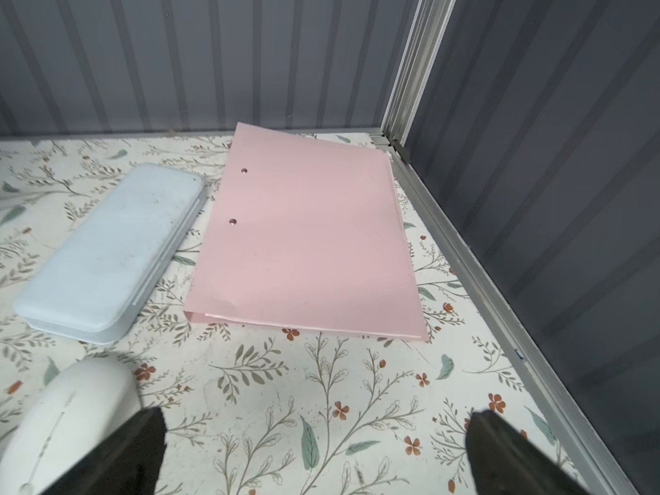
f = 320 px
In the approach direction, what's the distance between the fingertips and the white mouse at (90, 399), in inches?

The white mouse at (90, 399) lies ahead of the gripper tips, along the gripper axis, by 3.7 inches.

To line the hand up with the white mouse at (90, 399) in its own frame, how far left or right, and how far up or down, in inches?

In the tool frame, pointing the fingers straight at the white mouse at (90, 399) calls for a shift of 6.4 inches left and 4.2 inches down.

